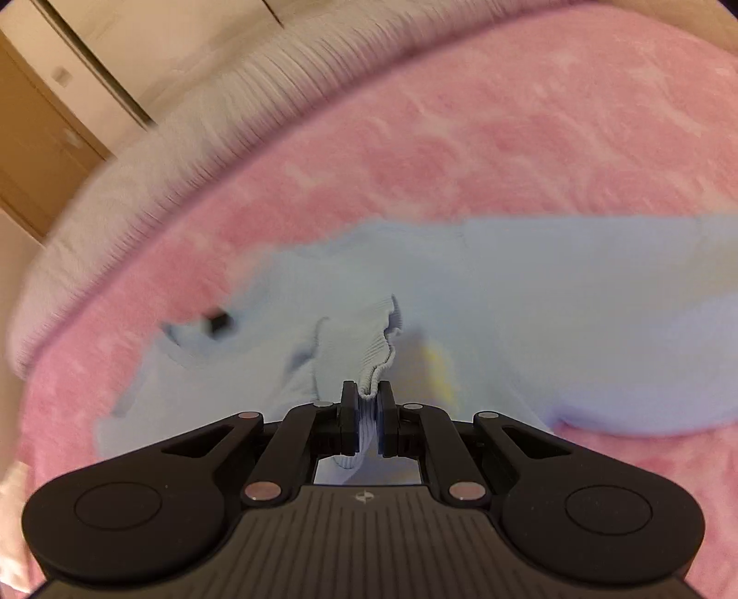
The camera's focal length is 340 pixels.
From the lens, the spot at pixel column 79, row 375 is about 46.9 centimetres away.
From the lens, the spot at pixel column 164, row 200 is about 55.4 centimetres away.
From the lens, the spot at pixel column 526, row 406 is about 17.3 centimetres away.
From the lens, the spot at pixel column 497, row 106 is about 32.3 centimetres away.
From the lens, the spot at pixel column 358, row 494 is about 5.8 centimetres away.
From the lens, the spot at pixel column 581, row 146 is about 24.5 centimetres away.
